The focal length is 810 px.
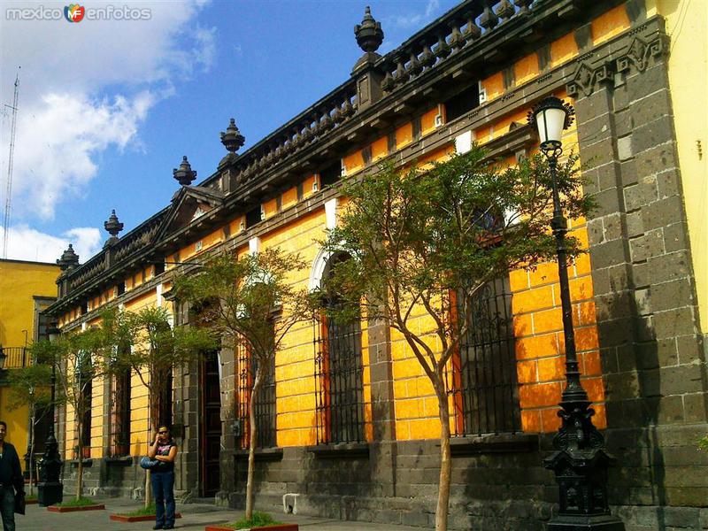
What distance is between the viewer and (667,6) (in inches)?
403

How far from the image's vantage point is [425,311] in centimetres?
1314

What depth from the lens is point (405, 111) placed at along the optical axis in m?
14.0

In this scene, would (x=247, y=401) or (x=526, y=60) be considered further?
(x=247, y=401)

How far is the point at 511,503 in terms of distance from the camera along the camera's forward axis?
36.7 feet

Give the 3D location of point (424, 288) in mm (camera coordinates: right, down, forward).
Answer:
(783, 251, 9062)

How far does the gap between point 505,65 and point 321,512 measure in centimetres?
847

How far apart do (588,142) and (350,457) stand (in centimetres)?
703

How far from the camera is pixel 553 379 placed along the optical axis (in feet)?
36.2

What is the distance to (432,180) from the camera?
9.25 metres

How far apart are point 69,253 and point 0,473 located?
25158 mm

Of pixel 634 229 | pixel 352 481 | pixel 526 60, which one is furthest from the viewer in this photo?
pixel 352 481

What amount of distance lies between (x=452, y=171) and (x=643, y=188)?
2694 millimetres

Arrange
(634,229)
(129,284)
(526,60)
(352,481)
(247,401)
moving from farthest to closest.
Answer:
(129,284) → (247,401) → (352,481) → (526,60) → (634,229)

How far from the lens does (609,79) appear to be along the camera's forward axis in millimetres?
10664

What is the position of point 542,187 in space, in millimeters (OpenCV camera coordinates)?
(2231, -929, 9656)

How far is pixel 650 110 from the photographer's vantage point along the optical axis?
10.2 m

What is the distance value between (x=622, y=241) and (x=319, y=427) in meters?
7.59

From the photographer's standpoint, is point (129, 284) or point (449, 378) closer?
point (449, 378)

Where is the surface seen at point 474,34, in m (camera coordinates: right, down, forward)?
(1.91, -3.67, 12.89)

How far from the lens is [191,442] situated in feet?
66.7

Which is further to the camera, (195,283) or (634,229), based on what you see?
(195,283)

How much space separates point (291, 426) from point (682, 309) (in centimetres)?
913
